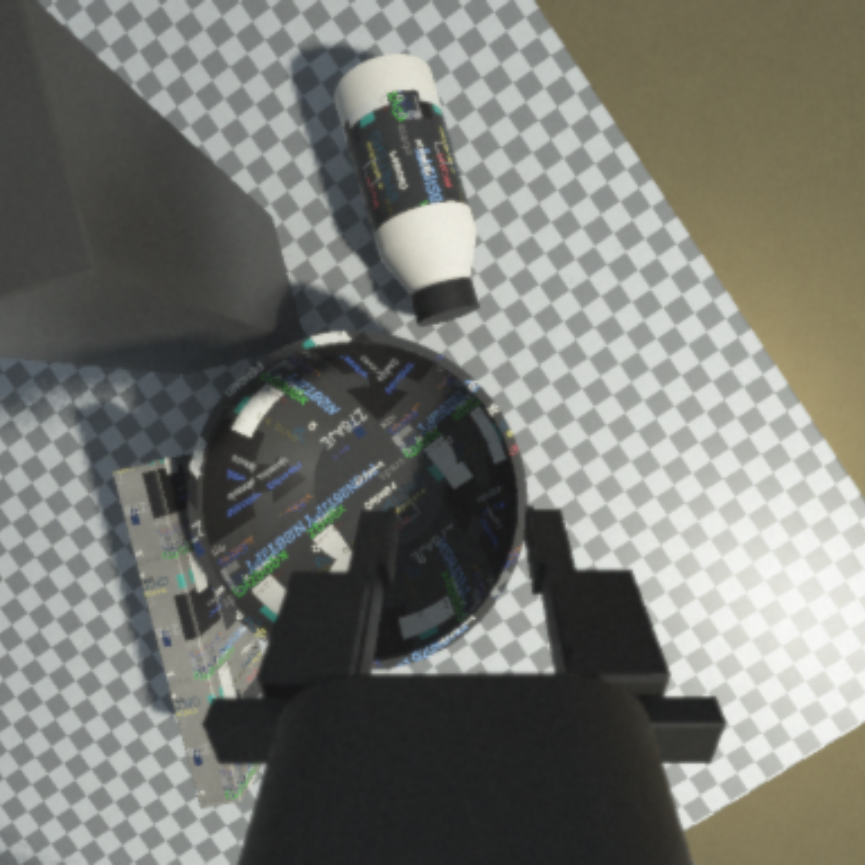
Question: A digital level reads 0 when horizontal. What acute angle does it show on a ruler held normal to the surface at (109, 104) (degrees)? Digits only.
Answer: 0

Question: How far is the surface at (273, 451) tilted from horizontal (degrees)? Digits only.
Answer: 51

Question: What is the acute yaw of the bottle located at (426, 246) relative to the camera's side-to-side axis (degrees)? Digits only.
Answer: 74

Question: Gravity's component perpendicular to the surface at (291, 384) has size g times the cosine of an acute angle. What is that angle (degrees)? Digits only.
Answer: 63

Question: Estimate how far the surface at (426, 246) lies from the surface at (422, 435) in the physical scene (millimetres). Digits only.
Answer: 93

